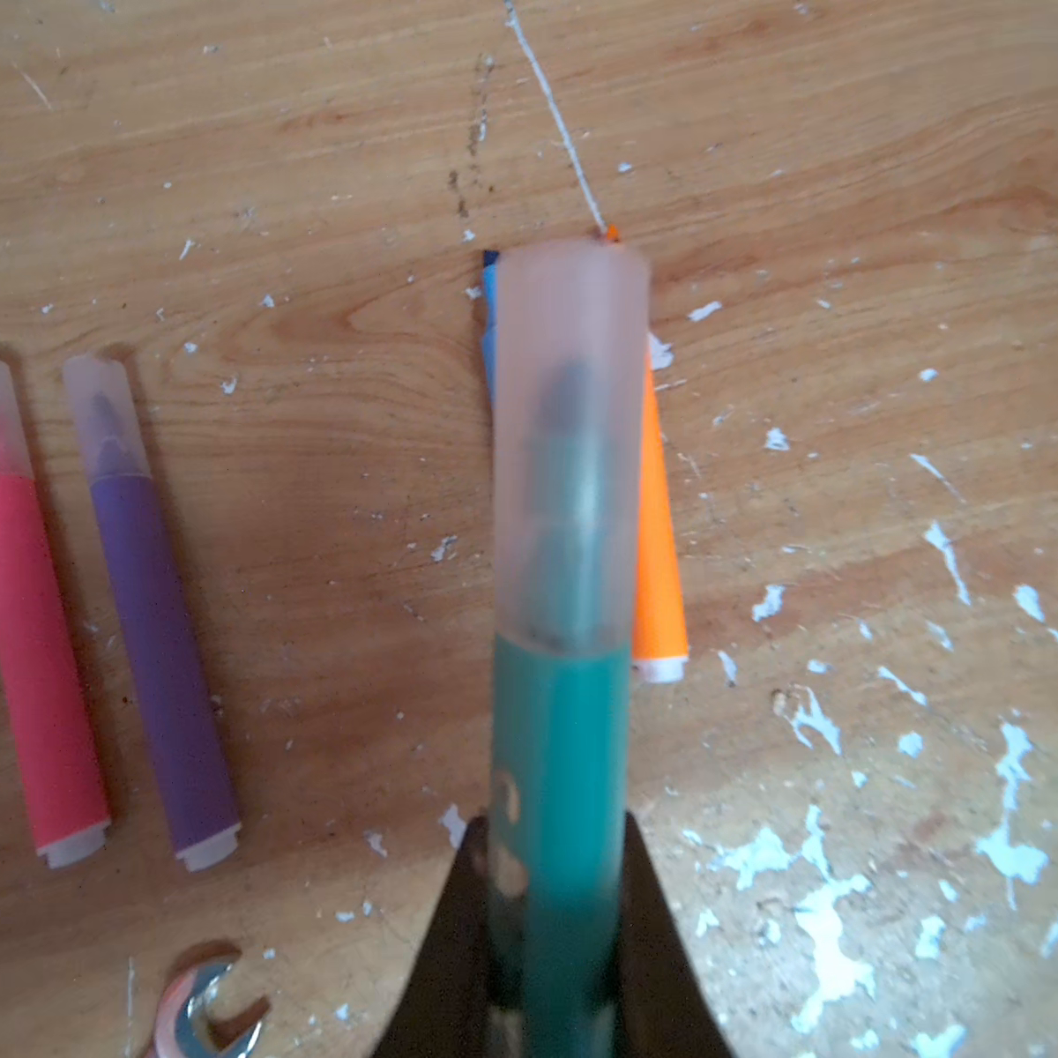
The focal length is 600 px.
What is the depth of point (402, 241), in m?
0.188
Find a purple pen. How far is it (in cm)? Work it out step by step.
Pixel: (184, 747)
Opposite edges: (89, 356), (214, 863)
Span in the image = √((214 − 89)² + (863 − 356)²) = 522 px
Physical span ≈ 13.6 cm
Depth = focal length × physical span / span in the image = 600 × 13.6 / 522 = 15.6 cm
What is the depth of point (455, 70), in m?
0.199
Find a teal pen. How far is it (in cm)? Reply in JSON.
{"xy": [532, 916], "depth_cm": 6.0}
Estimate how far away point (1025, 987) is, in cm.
14.9
